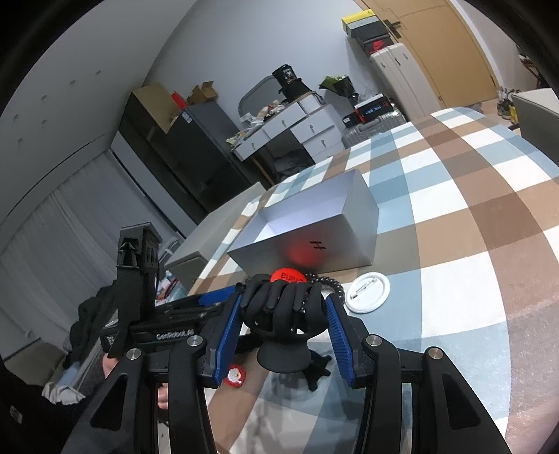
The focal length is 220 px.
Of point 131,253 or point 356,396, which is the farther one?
point 131,253

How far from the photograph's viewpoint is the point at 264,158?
2252 millimetres

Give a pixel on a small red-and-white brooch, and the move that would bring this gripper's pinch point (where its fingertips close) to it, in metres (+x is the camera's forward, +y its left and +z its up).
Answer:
[234, 375], offset (0.052, 0.051, -0.096)

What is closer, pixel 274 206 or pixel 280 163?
pixel 274 206

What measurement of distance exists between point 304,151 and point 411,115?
1.101 metres

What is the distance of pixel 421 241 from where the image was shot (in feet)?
0.576

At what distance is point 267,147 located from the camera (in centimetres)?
222.0

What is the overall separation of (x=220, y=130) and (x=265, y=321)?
2.320m

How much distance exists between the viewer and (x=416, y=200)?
8.76 inches

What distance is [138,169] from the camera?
8.386ft

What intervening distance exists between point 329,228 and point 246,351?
6.18 inches

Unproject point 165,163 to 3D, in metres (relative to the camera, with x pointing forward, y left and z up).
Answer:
(2.356, 1.567, 1.030)

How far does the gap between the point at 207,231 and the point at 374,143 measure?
0.556 m

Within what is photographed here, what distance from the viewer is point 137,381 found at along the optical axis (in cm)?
4.7

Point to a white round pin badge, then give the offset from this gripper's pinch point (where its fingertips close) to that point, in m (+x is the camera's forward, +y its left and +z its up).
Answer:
(367, 292), offset (0.046, -0.070, -0.007)

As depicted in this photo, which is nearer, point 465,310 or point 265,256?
point 465,310

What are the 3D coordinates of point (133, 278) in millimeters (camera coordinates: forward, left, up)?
(149, 129, -31)

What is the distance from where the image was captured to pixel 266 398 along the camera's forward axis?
150 mm

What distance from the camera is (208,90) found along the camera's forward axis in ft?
6.126
